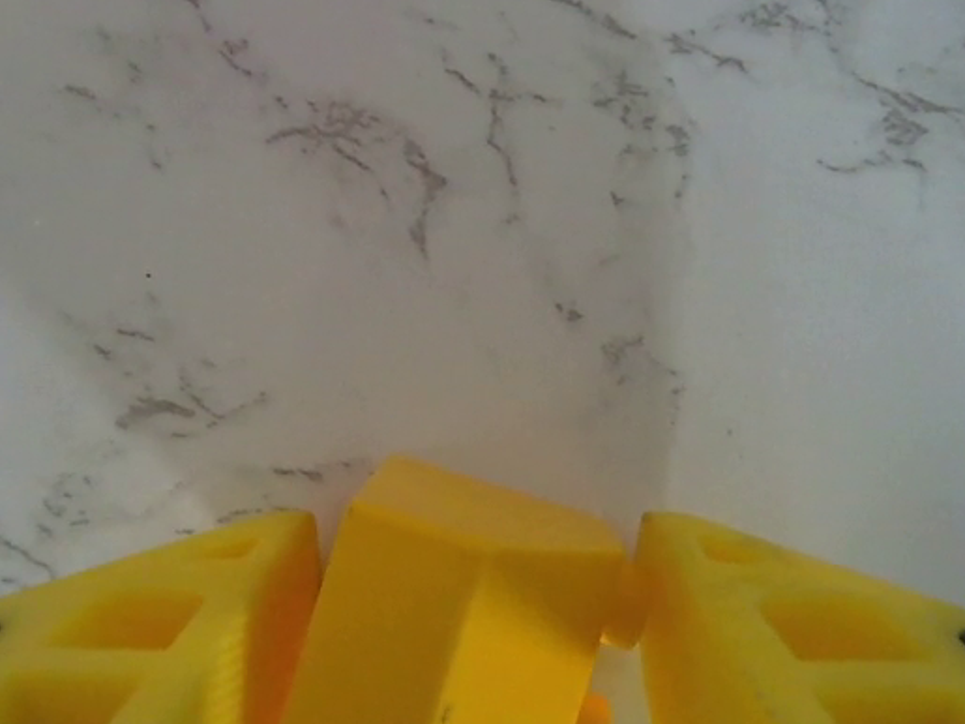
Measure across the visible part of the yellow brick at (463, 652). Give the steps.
True size ≈ 3.1 cm
Opposite edges: (315, 609), (588, 689)
Apparent size = sqrt((588 - 315)^2 + (689 - 609)^2) = 284 px
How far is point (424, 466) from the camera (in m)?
0.093
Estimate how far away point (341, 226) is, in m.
0.096
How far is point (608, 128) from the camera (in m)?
0.096
